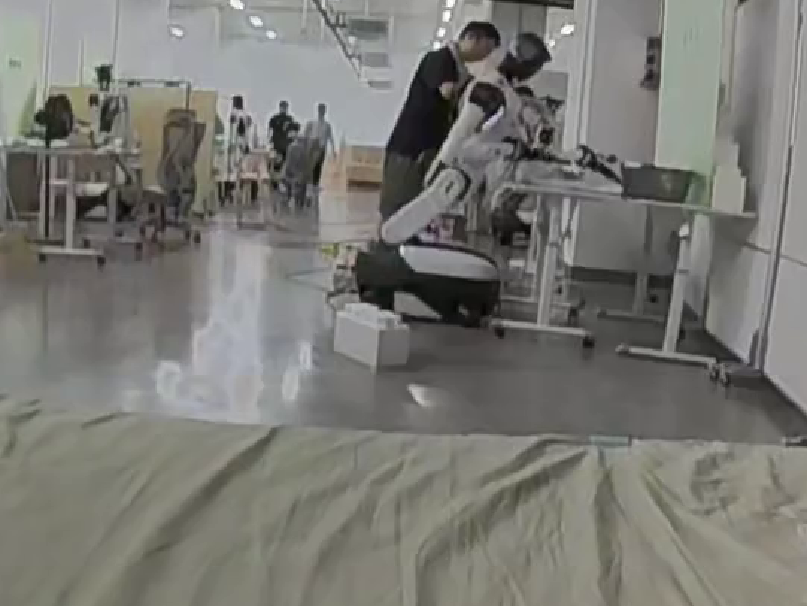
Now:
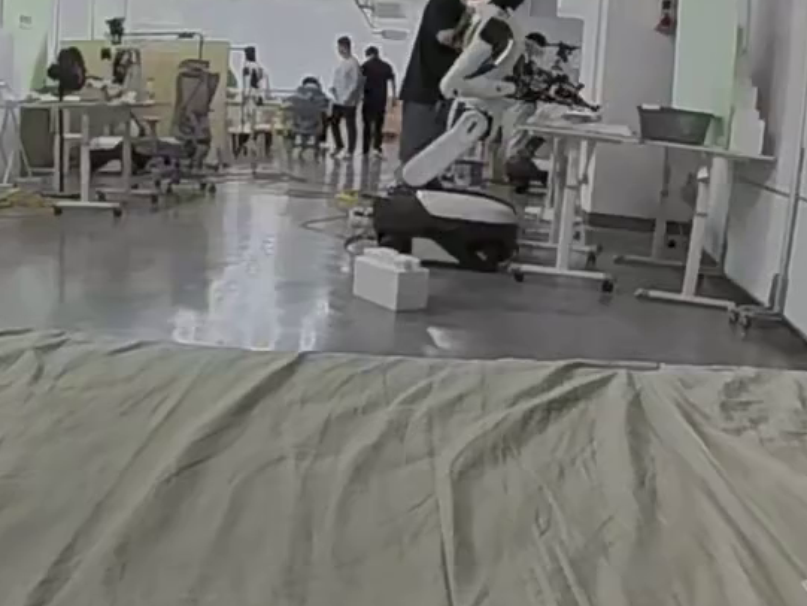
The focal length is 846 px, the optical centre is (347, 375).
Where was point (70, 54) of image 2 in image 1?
[58, 100]
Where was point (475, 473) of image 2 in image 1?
[440, 562]
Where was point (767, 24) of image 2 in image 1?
[749, 81]
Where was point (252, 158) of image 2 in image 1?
[238, 207]
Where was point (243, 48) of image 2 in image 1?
[231, 97]
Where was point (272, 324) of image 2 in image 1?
[254, 378]
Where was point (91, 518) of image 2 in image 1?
[58, 605]
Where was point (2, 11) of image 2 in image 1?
out of view
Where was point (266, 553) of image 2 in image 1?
out of view
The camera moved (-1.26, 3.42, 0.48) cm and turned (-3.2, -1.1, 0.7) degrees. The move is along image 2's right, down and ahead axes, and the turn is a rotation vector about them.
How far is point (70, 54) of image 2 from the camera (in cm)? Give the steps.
Match in image 1: (58, 100)
Lens distortion: too large to triangulate
Depth ≈ 579.8 cm
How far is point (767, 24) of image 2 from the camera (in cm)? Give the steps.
Match in image 1: (749, 81)
Lens distortion: too large to triangulate
Depth ≈ 343.0 cm
